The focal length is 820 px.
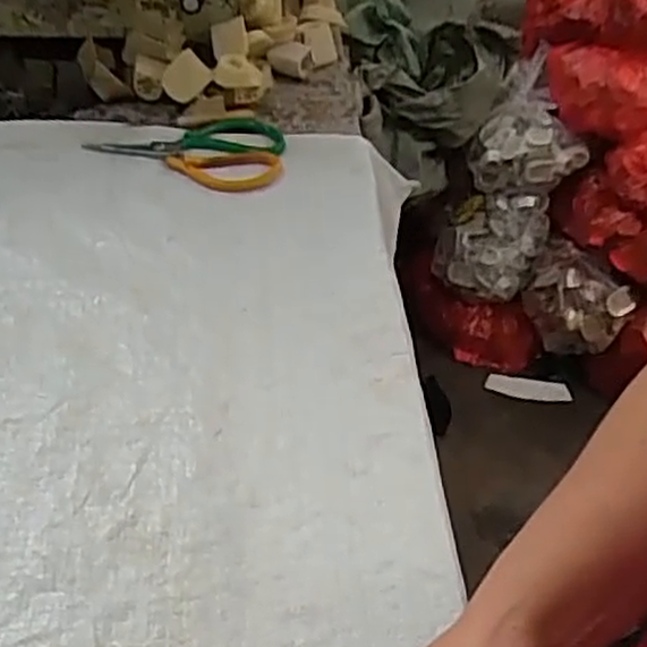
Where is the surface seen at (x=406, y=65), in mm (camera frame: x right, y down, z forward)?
(142, -448, 1449)

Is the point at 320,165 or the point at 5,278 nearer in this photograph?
the point at 5,278

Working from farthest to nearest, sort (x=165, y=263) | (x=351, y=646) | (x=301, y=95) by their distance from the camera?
(x=301, y=95) → (x=165, y=263) → (x=351, y=646)

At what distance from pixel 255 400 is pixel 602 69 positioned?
1064 millimetres

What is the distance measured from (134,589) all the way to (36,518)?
0.287 feet

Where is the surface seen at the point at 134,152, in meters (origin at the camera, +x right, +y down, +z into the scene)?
(-0.187, -0.168, 0.807)

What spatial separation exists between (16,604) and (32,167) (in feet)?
1.43

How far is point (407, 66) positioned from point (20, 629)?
3.929ft

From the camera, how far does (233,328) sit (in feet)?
2.19

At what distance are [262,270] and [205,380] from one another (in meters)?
0.13

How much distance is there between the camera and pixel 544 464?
4.844 ft

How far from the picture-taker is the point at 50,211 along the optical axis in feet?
2.42

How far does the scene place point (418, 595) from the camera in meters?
0.53

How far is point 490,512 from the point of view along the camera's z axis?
1404mm

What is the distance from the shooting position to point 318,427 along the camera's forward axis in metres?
0.61

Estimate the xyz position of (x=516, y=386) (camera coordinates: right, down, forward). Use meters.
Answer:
(0.366, 0.122, 1.577)

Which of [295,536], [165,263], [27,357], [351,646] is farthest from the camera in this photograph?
[165,263]

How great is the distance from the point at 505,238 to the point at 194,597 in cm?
112.9

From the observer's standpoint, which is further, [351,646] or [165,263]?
[165,263]

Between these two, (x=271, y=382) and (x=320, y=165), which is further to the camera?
(x=320, y=165)

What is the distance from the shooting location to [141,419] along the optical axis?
0.60 metres

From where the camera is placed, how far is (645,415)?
0.33 m

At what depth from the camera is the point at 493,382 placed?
1.58 metres
